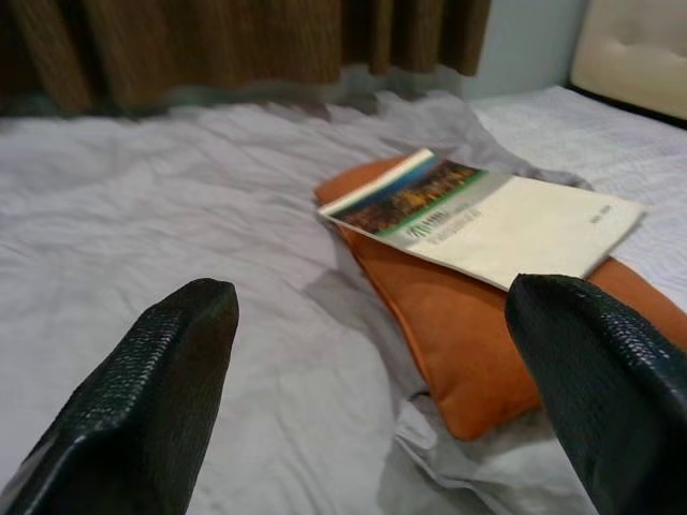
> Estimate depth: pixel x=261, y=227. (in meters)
It's roughly 0.649 meters from the lens.
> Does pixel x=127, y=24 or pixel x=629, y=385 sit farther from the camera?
Pixel x=127, y=24 is further.
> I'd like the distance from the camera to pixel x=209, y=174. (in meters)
Roughly 0.772 meters from the viewpoint.
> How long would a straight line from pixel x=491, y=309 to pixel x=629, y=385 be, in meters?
Estimated: 0.300 meters.
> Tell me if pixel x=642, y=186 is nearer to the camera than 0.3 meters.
No
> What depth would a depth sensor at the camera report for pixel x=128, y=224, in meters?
I'd estimate 0.643 meters.
